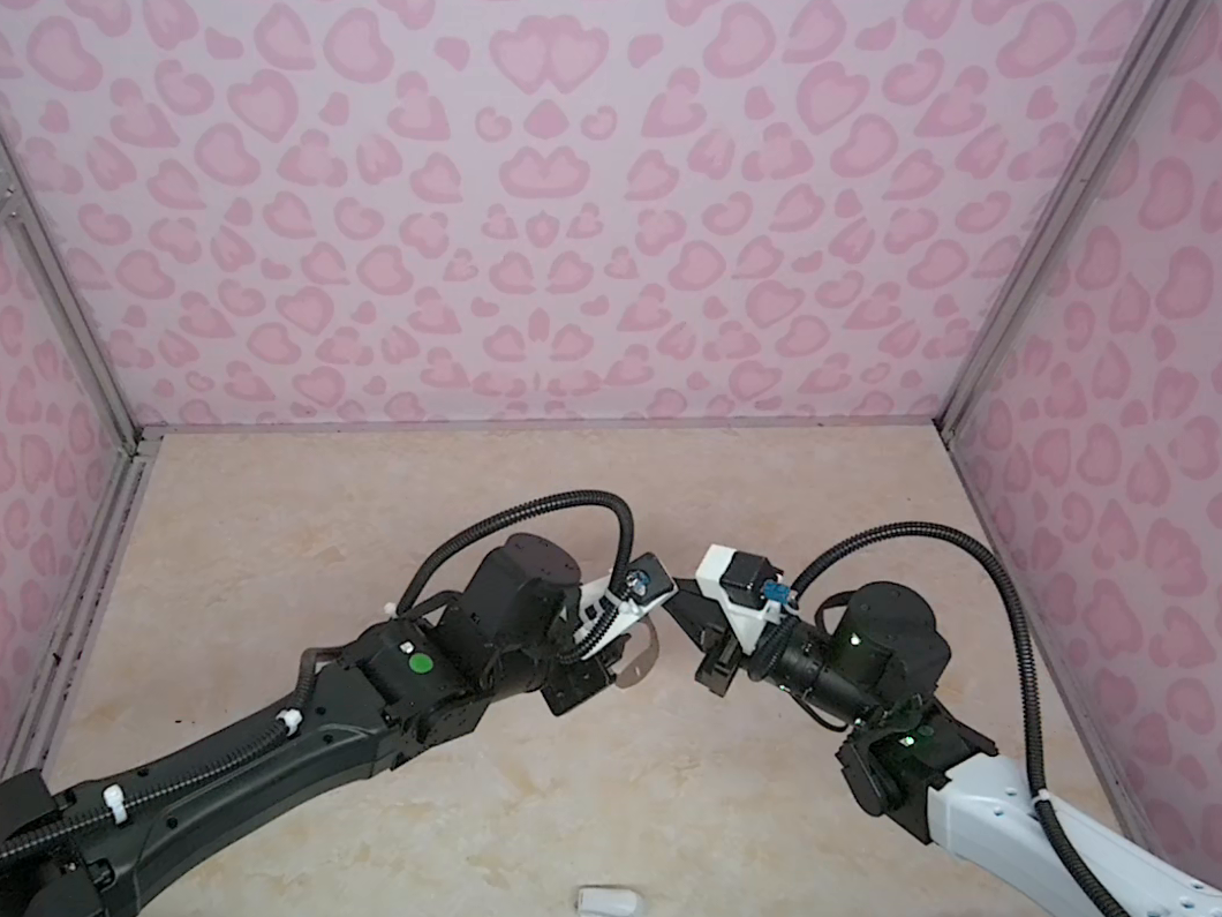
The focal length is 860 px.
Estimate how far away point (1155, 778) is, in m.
0.915
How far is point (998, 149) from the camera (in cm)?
95.3
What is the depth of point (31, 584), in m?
1.043
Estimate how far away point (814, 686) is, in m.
0.654
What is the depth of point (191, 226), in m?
1.019
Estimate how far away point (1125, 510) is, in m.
0.950
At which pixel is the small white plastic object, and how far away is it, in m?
(601, 903), 0.810 m
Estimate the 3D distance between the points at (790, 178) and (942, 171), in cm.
17.3
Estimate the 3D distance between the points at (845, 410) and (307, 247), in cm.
78.5
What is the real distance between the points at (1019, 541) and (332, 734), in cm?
100.4
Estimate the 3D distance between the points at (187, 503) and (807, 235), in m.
0.860
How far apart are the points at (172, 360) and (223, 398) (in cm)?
8.7
